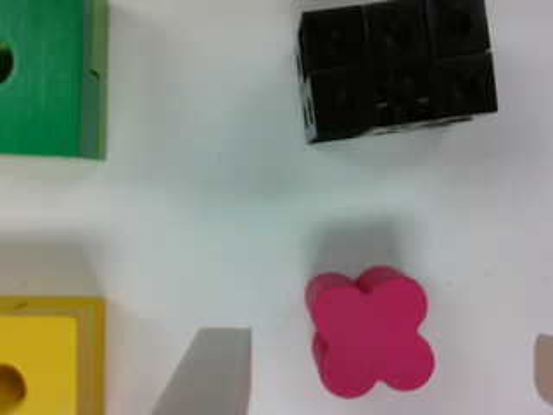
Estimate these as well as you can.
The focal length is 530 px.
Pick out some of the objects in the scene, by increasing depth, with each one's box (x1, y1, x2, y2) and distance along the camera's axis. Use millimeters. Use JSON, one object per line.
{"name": "black cube block", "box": [365, 0, 429, 66], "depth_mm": 166}
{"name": "black cube block", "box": [425, 0, 491, 59], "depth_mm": 166}
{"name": "black cube block", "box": [297, 5, 368, 80], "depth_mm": 166}
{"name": "black cube block", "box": [302, 66, 375, 144], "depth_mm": 167}
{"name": "black cube block", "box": [434, 52, 498, 118], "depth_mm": 167}
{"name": "black cube block", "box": [373, 61, 435, 126], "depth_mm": 168}
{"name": "green wooden block", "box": [0, 0, 109, 159], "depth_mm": 171}
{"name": "yellow wooden block", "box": [0, 297, 105, 415], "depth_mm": 175}
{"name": "pink flower-shaped block", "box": [306, 268, 434, 398], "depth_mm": 181}

